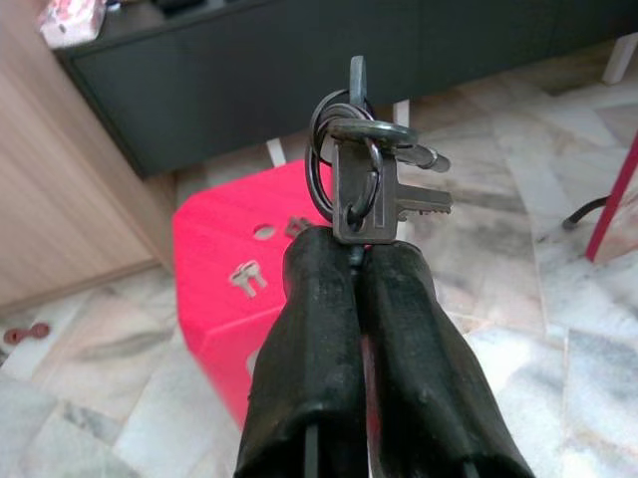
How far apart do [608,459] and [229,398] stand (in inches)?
25.55

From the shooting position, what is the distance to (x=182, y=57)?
0.872 meters

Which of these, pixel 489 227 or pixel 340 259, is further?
pixel 489 227

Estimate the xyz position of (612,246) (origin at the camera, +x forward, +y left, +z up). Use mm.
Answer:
(684, -488, -9)

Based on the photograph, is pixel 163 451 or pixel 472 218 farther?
pixel 472 218

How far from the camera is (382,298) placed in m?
0.070

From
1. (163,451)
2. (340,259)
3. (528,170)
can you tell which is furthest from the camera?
(528,170)

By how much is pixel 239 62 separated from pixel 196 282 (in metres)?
0.597

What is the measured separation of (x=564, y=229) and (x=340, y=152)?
1.095 meters

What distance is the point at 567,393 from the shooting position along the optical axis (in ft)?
2.545

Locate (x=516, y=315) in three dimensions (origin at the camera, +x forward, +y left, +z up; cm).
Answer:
(88.8, -42.4, -16.2)

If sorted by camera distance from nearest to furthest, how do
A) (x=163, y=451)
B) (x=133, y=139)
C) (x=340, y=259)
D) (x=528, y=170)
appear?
(x=340, y=259) → (x=163, y=451) → (x=133, y=139) → (x=528, y=170)

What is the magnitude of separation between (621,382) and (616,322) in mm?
131

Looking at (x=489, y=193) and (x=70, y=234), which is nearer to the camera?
(x=70, y=234)

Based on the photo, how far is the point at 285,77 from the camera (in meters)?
0.951

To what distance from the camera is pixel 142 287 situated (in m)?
1.089

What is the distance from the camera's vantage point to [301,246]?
84 millimetres

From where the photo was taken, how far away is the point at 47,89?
2.473 feet

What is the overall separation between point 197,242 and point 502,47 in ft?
3.067

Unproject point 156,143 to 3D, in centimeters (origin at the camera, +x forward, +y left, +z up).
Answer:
(98.5, 39.7, 23.3)

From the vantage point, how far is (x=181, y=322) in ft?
1.587

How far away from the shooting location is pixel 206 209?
1.955 feet

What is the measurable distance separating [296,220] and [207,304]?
15.6 centimetres
